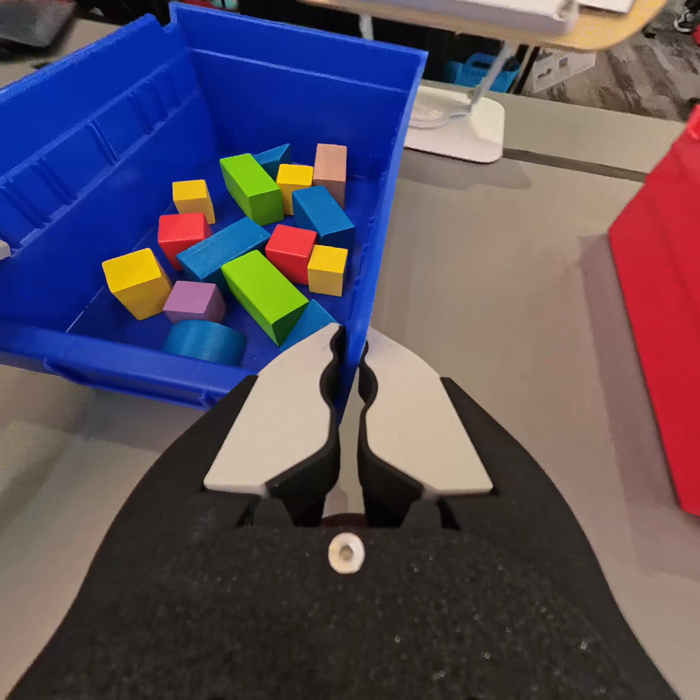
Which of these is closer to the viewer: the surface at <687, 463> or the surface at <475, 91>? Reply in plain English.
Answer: The surface at <687, 463>.
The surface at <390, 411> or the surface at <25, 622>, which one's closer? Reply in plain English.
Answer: The surface at <390, 411>.
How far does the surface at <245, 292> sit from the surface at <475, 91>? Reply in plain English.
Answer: Just about 41.8cm.
